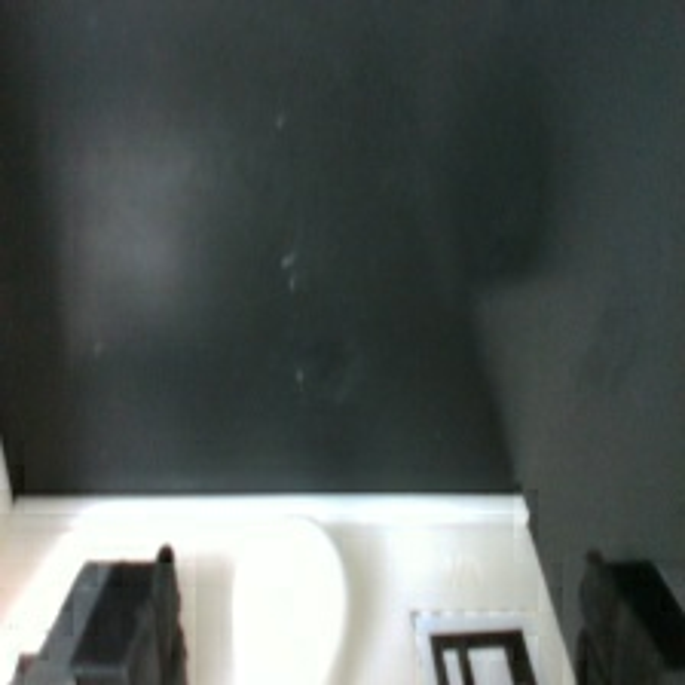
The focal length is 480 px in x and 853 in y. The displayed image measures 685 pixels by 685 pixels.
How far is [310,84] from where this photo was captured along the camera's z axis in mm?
80

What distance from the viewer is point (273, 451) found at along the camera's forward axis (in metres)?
0.103

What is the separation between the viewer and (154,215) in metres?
0.084

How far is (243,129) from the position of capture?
8.1 centimetres

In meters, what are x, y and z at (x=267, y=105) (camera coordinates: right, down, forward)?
(-0.013, -0.022, 0.080)

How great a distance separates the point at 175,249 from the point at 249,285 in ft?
0.044

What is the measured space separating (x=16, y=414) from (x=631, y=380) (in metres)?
0.128

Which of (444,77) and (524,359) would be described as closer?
(444,77)

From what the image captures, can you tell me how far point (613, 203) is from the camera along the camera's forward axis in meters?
0.094

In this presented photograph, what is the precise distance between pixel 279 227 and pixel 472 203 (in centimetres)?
3.6

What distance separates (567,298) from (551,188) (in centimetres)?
1.6

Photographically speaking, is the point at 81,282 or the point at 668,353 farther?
the point at 668,353

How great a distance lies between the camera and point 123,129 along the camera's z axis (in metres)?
0.079

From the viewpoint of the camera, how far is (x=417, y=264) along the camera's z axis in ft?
0.305

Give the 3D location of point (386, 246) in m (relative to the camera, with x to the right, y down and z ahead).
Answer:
(0.007, -0.010, 0.091)

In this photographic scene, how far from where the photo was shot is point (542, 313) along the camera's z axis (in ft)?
0.328
